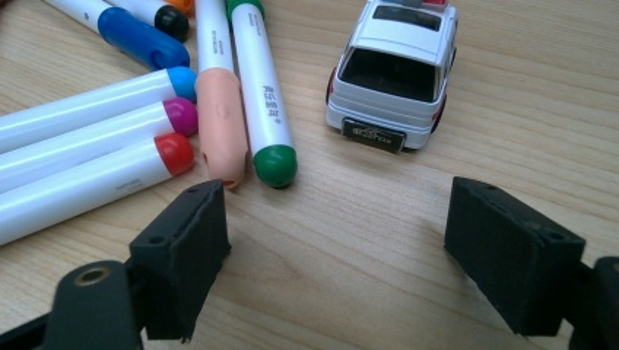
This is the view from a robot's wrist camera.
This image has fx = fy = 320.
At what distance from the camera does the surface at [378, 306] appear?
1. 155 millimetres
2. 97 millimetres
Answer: 2
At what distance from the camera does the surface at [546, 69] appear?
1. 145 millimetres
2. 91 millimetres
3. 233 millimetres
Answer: 1
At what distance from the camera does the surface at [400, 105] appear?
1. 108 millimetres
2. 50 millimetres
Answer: 1
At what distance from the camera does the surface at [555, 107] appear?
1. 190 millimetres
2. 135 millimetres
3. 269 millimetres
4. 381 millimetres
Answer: 2
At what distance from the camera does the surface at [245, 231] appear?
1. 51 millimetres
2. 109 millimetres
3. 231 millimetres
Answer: 2
